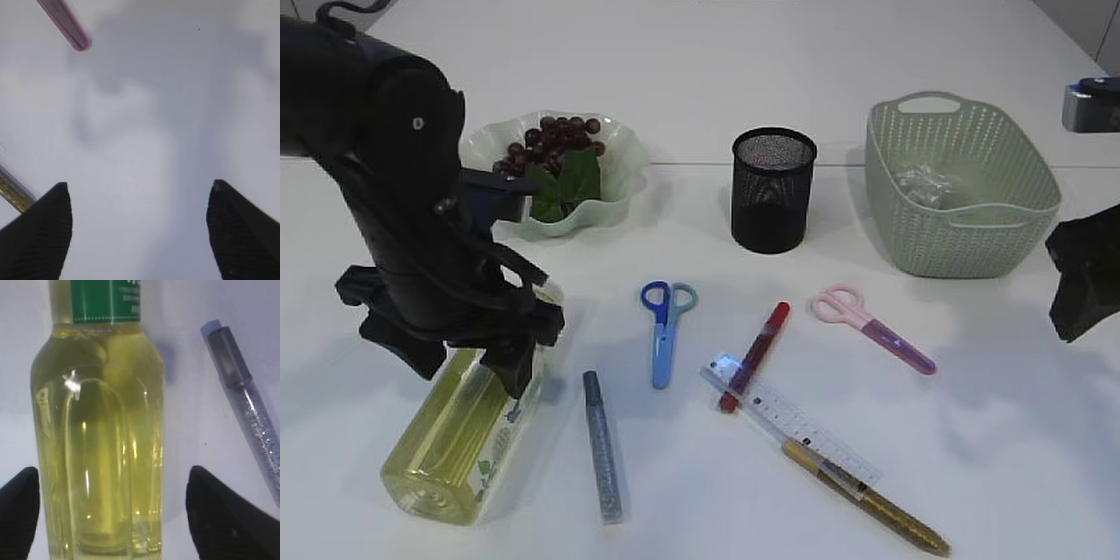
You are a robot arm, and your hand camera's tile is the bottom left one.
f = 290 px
- the silver glue at (x=256, y=417) side relative to gripper (left/right): right
- forward reach from fingertips to the silver glue at (x=256, y=417): 2.0 inches
- gripper-frame in-plane fingertip move to the yellow bottle at (x=98, y=456): 0.2 inches to the left / 0.3 inches up
- forward gap from the jaw tips along the tool axis to the yellow bottle at (x=98, y=456): 0.4 inches
